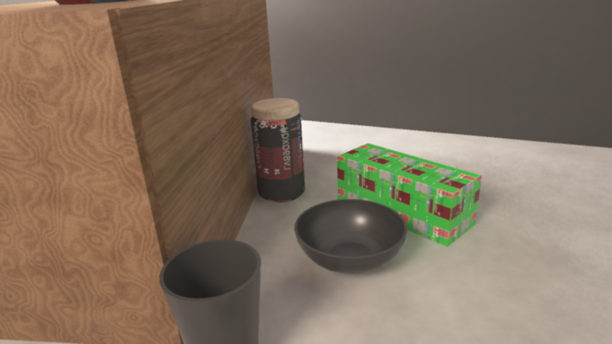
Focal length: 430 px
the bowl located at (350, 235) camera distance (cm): 53.6
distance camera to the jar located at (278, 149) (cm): 59.6
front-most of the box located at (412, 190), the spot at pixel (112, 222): spot at pixel (112, 222)
